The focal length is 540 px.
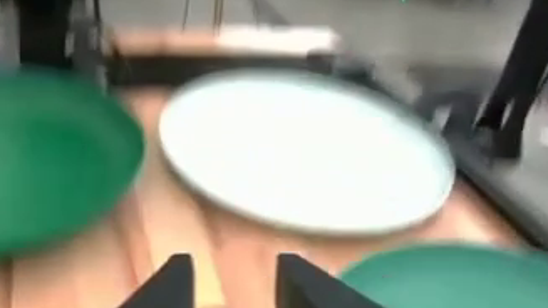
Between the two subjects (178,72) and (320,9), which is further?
(320,9)

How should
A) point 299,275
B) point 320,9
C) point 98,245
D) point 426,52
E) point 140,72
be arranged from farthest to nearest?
point 320,9, point 426,52, point 140,72, point 98,245, point 299,275

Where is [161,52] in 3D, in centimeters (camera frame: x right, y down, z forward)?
(-13.1, -11.8, 62.8)

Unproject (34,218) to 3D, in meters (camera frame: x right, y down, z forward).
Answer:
(-0.170, 0.045, 0.365)

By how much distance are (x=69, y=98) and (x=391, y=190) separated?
0.290 m

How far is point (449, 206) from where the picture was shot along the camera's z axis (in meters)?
0.481

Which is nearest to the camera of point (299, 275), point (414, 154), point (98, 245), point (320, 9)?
point (299, 275)

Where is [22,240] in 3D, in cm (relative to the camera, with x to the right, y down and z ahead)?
(-15.2, 5.2, 30.9)

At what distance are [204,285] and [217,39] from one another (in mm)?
418

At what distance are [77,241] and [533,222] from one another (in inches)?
13.59

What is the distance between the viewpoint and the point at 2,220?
0.357 m

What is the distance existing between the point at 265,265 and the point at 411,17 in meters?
3.570

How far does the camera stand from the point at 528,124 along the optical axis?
2.634m

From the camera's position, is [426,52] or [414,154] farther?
[426,52]

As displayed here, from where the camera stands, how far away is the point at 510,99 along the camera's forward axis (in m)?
2.218

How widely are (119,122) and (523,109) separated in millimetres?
2069

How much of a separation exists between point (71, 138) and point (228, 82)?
191 millimetres

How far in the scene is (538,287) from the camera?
37.6 cm

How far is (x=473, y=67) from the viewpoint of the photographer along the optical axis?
3.102 m

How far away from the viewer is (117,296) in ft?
1.066

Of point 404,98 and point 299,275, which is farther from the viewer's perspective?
point 404,98

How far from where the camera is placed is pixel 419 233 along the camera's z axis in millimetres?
440

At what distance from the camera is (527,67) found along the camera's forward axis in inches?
84.73
